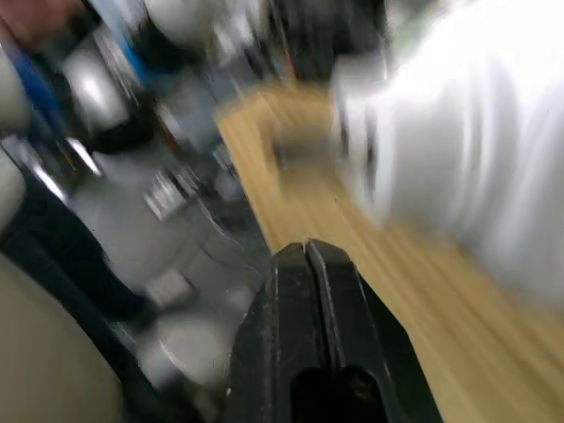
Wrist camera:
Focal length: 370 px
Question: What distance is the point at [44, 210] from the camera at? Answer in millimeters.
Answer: 881 millimeters

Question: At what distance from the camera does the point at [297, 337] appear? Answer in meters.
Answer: 0.061 meters

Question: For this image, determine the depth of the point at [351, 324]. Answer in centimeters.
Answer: 6.4 centimeters

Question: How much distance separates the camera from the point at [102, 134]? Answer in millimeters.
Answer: 286 millimeters

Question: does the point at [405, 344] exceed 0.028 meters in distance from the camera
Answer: Yep

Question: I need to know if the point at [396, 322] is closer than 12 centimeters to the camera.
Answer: Yep

